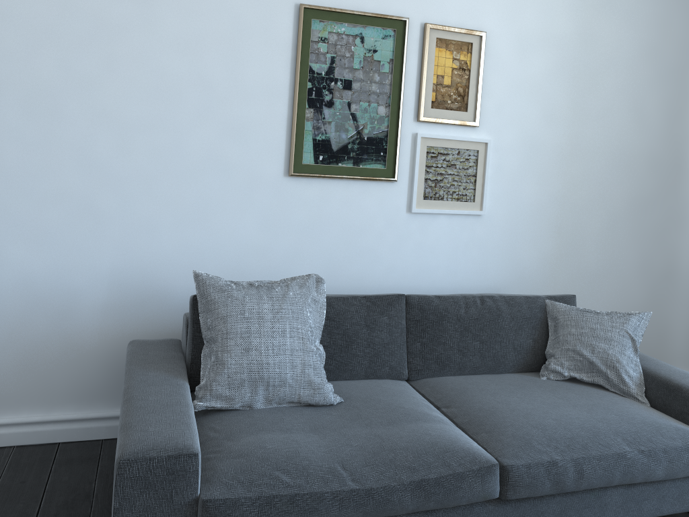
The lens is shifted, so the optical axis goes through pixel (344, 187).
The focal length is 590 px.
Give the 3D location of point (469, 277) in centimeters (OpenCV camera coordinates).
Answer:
(67, 48, 318)

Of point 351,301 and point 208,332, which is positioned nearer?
point 208,332

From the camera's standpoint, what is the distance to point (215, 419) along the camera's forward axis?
2.06 m

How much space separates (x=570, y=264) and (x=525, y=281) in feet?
1.00

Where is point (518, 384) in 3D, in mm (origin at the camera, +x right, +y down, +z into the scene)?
(761, 861, 2591)

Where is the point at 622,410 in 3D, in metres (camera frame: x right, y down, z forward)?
(1.10, 0.88, 2.35)

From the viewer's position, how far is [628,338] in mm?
2633

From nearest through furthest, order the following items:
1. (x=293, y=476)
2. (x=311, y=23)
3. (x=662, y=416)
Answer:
(x=293, y=476) < (x=662, y=416) < (x=311, y=23)

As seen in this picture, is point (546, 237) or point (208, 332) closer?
point (208, 332)

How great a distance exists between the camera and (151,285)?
267cm

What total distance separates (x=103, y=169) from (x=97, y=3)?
709 mm

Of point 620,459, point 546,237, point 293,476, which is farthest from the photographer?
point 546,237

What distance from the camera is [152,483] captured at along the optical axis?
5.21 ft

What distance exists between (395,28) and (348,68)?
32 cm

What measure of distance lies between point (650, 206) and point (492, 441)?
6.98 feet

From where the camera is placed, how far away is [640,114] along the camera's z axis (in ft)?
11.4

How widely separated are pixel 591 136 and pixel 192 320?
2395 millimetres

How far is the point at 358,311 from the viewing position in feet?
8.46

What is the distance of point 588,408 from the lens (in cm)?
234

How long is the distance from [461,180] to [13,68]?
7.04 ft

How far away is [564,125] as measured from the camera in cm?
331

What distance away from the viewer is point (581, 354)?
2650 mm

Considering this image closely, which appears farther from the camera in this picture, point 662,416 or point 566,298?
point 566,298
